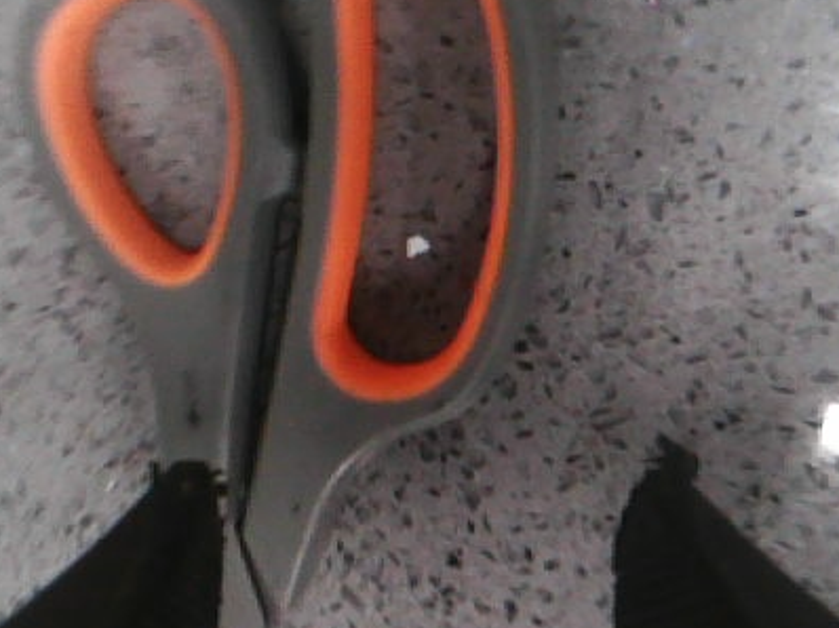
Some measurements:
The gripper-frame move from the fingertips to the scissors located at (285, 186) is 0.019m left, 0.029m up and 0.042m forward.
